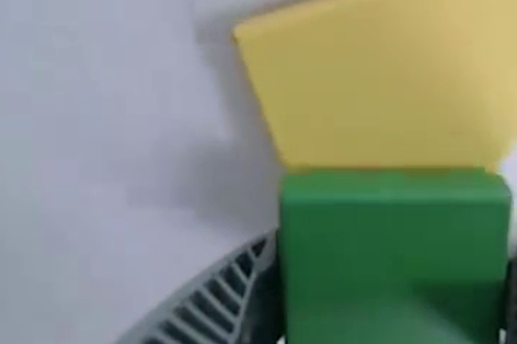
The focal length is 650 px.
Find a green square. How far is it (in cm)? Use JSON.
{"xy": [394, 254], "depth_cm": 10.2}
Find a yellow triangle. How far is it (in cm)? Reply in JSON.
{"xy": [416, 68], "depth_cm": 10.2}
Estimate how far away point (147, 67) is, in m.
0.108
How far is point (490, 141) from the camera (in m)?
0.108
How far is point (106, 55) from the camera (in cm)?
10.8
